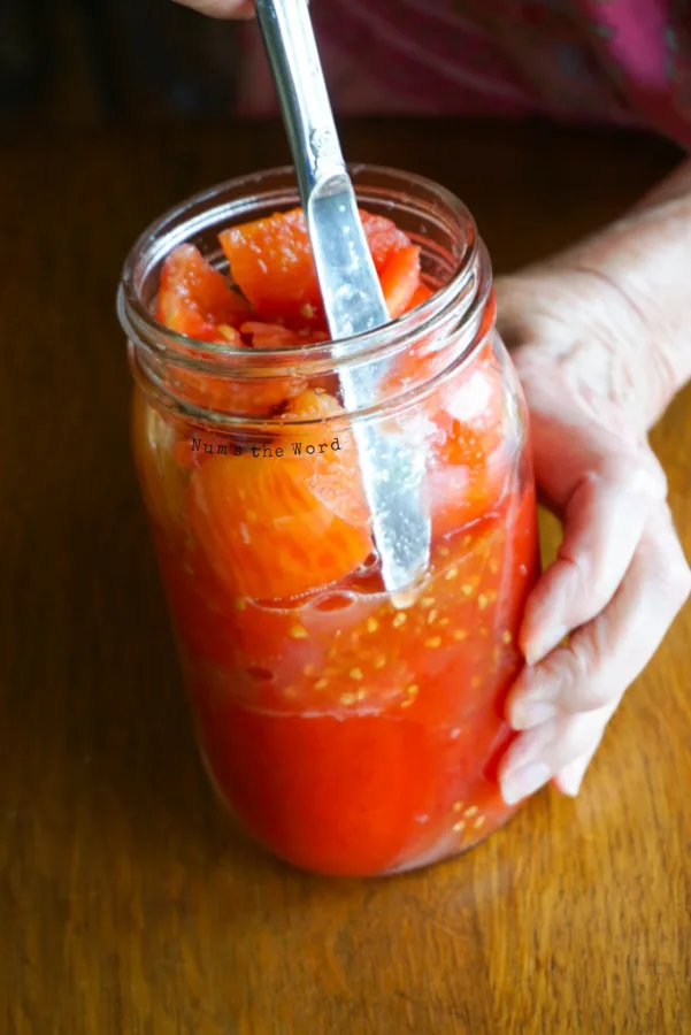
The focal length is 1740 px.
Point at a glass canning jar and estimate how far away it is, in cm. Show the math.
Position in the image: (302, 551)
Edges: (285, 171), (371, 873)
Size in pixels = √((371 − 285)² + (873 − 171)²) = 707 px
True size ≈ 16.6 cm
Depth = focal length × true size ÷ size in pixels = 1740 × 16.6 ÷ 707 = 40.9 cm
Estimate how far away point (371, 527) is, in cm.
38.6
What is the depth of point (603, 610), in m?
0.441
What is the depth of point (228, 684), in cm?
42.5
